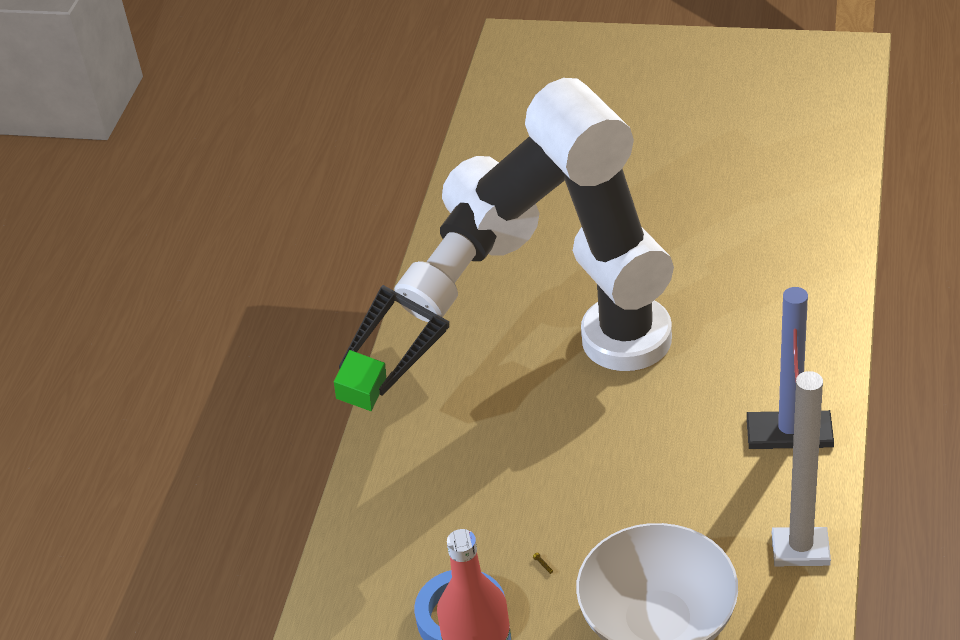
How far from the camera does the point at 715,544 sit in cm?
207.3

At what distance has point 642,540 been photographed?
83.20 inches

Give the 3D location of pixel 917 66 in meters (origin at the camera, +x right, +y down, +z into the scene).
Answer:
(0.959, -0.556, 3.830)

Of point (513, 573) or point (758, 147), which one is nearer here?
point (513, 573)

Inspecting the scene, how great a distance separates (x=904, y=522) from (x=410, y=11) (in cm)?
186.4

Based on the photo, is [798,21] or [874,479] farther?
[798,21]

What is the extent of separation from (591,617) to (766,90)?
1.09 m

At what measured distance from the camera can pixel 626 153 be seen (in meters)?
2.13

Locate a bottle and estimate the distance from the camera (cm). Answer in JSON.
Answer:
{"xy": [470, 596], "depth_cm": 184.3}

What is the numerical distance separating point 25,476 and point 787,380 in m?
1.59

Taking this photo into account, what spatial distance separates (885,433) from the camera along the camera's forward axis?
10.085ft

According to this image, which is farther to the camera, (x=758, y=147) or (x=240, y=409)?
(x=240, y=409)

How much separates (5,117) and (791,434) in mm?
2303

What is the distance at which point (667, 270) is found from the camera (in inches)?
90.32

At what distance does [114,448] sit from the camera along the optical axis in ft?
10.57

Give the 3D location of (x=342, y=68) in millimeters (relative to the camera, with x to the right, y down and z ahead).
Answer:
(-317, -580, 4028)

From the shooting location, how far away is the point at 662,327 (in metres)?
2.39

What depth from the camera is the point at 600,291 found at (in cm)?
233.6
